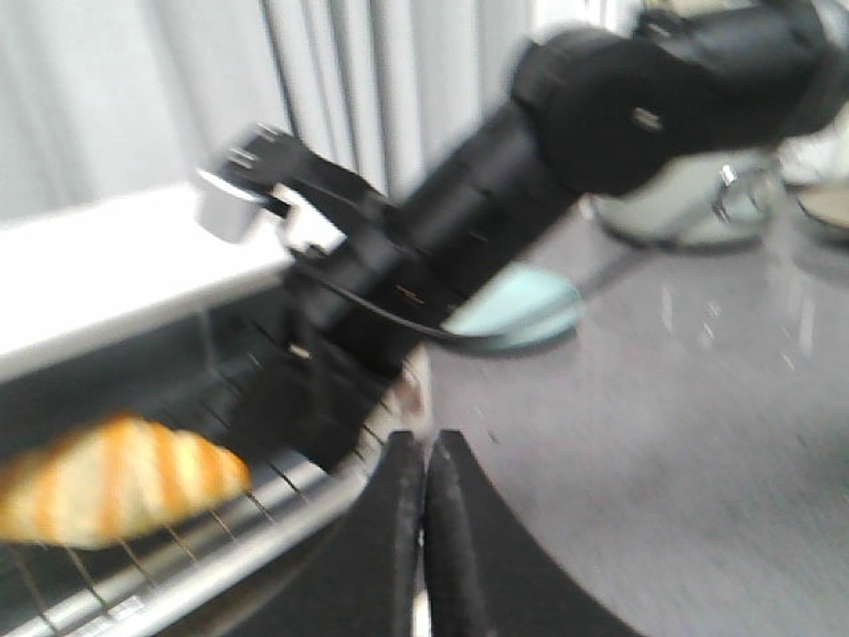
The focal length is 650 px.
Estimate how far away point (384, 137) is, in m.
0.834
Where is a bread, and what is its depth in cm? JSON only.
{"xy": [113, 481], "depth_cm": 33.9}
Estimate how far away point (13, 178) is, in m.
0.552
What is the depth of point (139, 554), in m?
0.376
